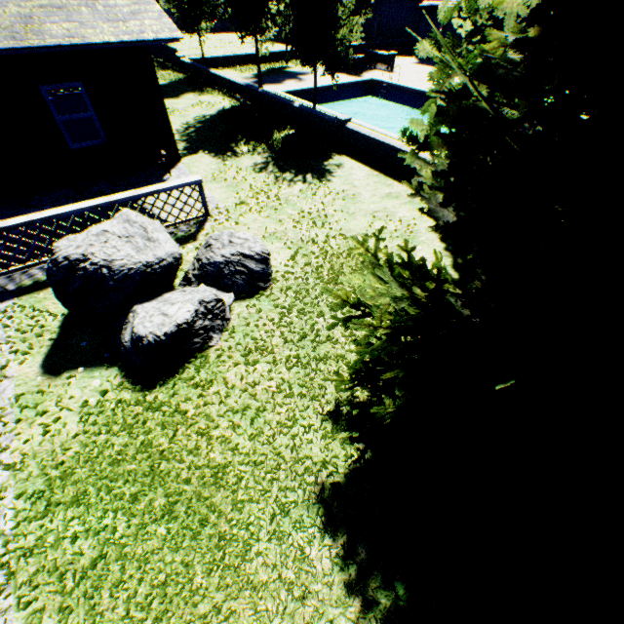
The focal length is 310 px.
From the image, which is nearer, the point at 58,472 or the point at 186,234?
the point at 58,472

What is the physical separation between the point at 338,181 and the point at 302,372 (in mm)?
7367

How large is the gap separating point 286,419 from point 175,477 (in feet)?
5.12

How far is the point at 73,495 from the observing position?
3.80m

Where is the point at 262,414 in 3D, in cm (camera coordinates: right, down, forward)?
(-72, 151, 457)

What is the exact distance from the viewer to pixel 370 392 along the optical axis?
4586 mm

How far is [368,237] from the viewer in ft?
14.1

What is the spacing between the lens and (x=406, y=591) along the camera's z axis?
3.19 meters

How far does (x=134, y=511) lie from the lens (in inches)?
145

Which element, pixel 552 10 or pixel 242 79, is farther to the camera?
pixel 242 79

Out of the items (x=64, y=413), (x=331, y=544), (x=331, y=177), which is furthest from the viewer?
(x=331, y=177)

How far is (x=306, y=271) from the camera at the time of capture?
268 inches

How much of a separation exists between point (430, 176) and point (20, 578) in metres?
6.17

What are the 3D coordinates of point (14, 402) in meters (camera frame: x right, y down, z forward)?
(-4.50, 1.36, 4.71)

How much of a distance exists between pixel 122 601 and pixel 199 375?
265 centimetres

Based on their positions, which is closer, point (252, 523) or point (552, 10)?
point (552, 10)

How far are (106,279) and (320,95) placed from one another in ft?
69.3

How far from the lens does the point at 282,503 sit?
3.73 m

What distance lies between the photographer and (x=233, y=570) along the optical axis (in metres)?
3.30

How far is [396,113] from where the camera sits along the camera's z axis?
847 inches

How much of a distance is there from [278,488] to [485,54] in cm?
515

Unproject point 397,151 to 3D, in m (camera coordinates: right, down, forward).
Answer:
(2.81, -5.28, 10.27)

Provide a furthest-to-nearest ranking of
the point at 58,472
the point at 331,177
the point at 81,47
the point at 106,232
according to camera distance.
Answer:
1. the point at 331,177
2. the point at 81,47
3. the point at 106,232
4. the point at 58,472
